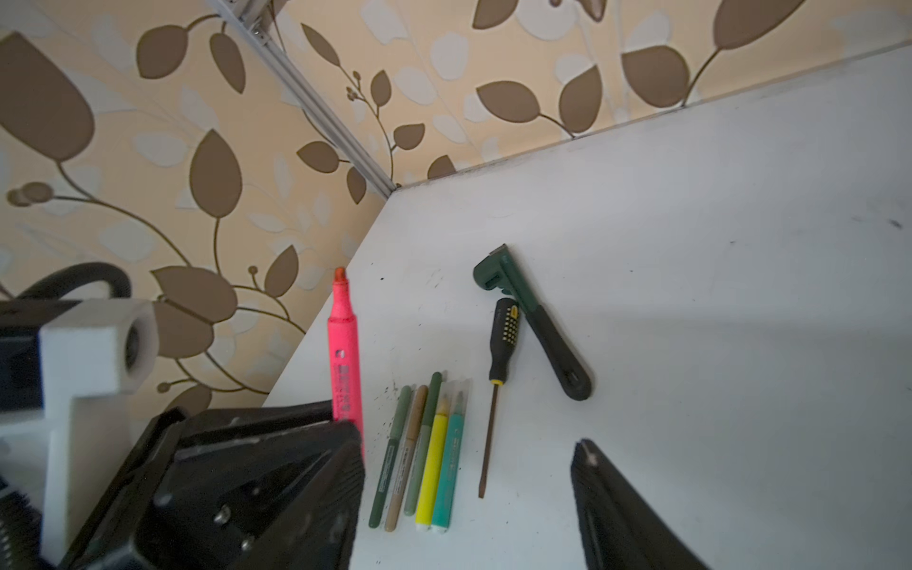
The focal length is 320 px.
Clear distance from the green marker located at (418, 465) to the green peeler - 109 mm
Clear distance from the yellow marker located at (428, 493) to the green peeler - 114 mm
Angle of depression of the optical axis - 39 deg
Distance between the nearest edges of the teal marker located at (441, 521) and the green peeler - 96 mm
